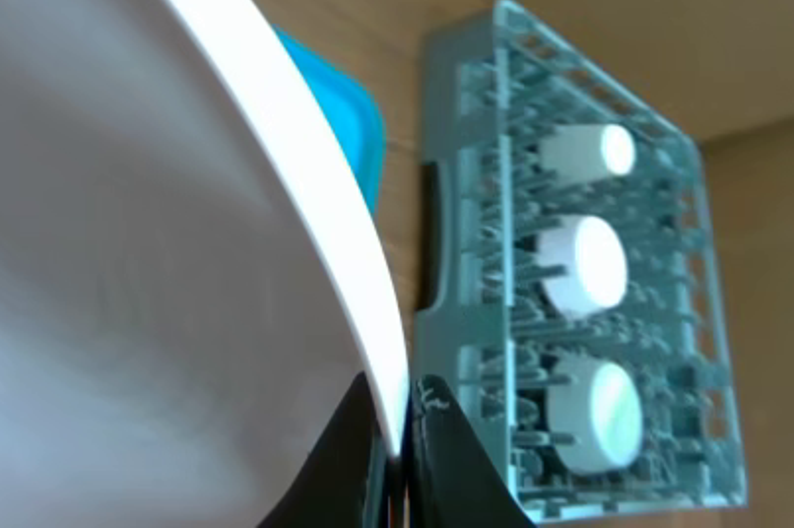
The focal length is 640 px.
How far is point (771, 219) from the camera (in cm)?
102.8
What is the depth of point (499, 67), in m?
0.625
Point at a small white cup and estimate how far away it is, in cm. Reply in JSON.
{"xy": [592, 406], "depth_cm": 60.4}
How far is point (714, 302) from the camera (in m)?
0.876
